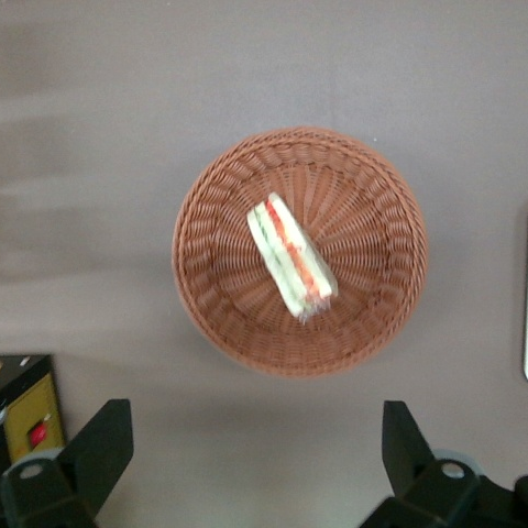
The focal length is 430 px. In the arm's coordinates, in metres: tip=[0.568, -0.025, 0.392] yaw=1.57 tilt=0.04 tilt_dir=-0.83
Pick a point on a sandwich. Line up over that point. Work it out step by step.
Sandwich: pixel (289, 256)
Going straight down, the gripper lands at: (287, 267)
Gap right in the picture ≈ 0.002 m
Gap up in the picture ≈ 0.010 m
Picture right, in the arm's axes = (cos(yaw), sin(yaw)) = (cos(1.57), sin(1.57)) = (0.001, 1.000)
Picture up, in the arm's axes = (-sin(yaw), cos(yaw)) = (-1.000, 0.001)
Move = gap right × picture right + gap up × picture up = 0.002 × (0.001, 1.000) + 0.010 × (-1.000, 0.001) = (-0.010, 0.002) m
Target = tip + move = (0.568, -0.025) + (-0.010, 0.002) = (0.558, -0.023) m
Distance to move = √((-0.010)² + 0.002²) = 0.010 m
Lined up before the move (within 0.02 m)? 0.010 < 0.02, so yes
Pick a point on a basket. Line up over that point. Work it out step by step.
Basket: pixel (388, 209)
Going straight down, the gripper lands at: (287, 267)
Gap right in the picture ≈ 0.117 m
Gap up in the picture ≈ 0.054 m
Picture right, in the arm's axes = (cos(yaw), sin(yaw)) = (cos(1.57), sin(1.57)) = (0.001, 1.000)
Picture up, in the arm's axes = (-sin(yaw), cos(yaw)) = (-1.000, 0.001)
Move = gap right × picture right + gap up × picture up = 0.117 × (0.001, 1.000) + 0.054 × (-1.000, 0.001) = (-0.054, 0.117) m
Target = tip + move = (0.568, -0.025) + (-0.054, 0.117) = (0.514, 0.092) m
Distance to move = √((-0.054)² + 0.117²) = 0.129 m
Lined up before the move (within 0.02 m)? 0.129 ≥ 0.02, so no
